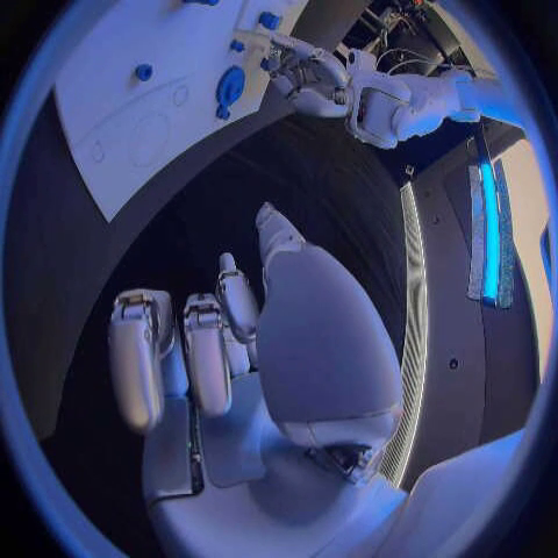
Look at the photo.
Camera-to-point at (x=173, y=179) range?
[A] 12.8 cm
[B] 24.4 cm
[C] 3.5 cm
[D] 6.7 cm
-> [B]
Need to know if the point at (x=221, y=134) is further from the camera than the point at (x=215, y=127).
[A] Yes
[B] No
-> [A]
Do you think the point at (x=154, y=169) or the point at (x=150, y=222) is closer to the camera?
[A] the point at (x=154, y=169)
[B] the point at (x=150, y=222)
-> [A]
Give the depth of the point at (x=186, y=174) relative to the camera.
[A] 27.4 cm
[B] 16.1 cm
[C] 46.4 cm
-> [A]
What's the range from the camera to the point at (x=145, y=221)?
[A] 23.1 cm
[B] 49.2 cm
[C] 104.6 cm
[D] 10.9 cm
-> [A]
